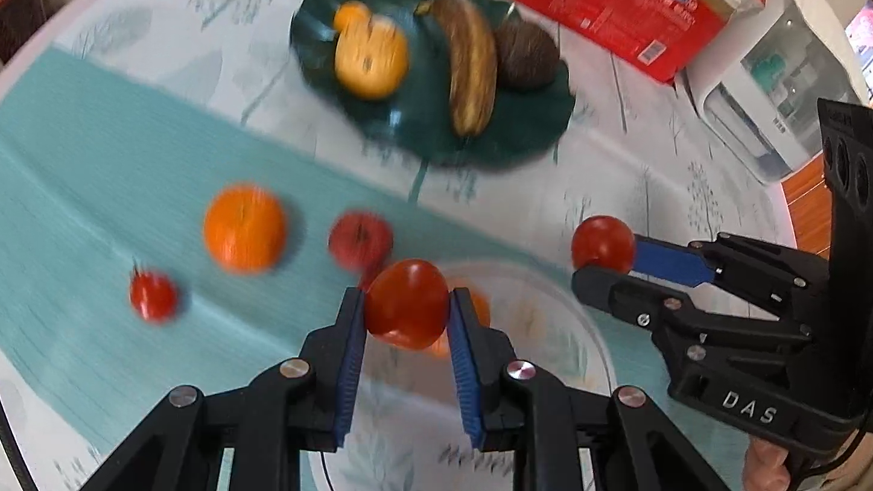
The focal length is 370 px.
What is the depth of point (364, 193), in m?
0.230
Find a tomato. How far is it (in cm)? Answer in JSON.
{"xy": [406, 303], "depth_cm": 11.4}
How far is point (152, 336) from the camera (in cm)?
16.2
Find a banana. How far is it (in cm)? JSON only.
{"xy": [473, 63], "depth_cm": 24.3}
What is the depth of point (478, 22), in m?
0.252
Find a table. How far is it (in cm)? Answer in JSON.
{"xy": [102, 172], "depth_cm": 19.2}
